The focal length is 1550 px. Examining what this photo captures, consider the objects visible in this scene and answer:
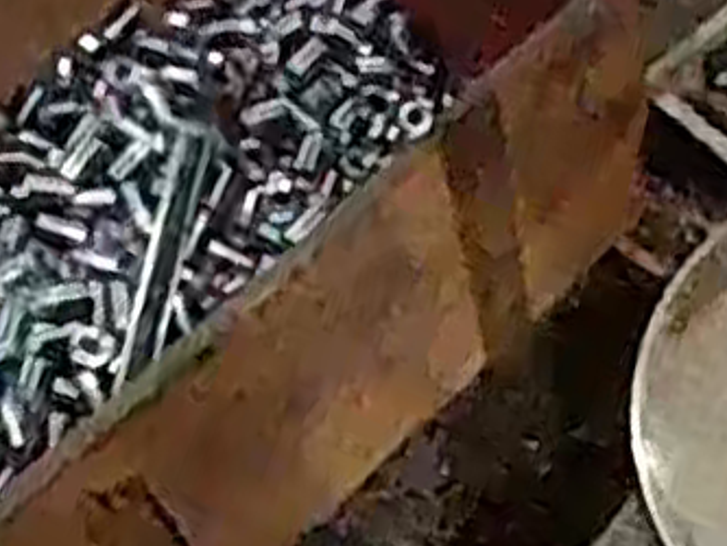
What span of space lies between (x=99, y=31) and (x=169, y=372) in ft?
0.788

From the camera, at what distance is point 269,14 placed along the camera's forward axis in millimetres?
699

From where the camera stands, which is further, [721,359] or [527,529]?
[527,529]

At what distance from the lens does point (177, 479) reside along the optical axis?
1.756 ft

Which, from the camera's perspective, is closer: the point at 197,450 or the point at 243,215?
the point at 197,450

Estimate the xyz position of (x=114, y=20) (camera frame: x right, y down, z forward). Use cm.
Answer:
(-11.1, -11.4, 70.7)

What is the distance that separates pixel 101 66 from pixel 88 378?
0.143 meters

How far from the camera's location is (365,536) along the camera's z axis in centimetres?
62.8

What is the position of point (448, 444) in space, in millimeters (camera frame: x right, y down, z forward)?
(35, 70, 638)

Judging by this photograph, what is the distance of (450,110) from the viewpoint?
2.181ft

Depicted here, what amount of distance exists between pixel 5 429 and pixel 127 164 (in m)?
0.117

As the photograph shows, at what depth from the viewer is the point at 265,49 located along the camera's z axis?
677 millimetres

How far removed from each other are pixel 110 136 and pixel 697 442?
301 mm

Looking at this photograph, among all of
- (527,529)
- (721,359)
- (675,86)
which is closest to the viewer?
(721,359)

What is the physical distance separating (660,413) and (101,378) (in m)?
0.249

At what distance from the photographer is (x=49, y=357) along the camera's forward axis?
0.637 metres

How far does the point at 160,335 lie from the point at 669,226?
0.756 ft

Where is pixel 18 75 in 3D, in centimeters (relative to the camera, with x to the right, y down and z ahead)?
(-14.8, -8.6, 68.5)

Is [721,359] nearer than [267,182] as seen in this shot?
Yes

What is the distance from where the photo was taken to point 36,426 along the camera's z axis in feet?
2.066

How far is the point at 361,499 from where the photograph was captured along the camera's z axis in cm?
63.5

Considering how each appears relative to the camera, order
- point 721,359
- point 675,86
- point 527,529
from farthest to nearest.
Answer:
point 675,86
point 527,529
point 721,359

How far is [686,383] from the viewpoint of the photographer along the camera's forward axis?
1.586ft
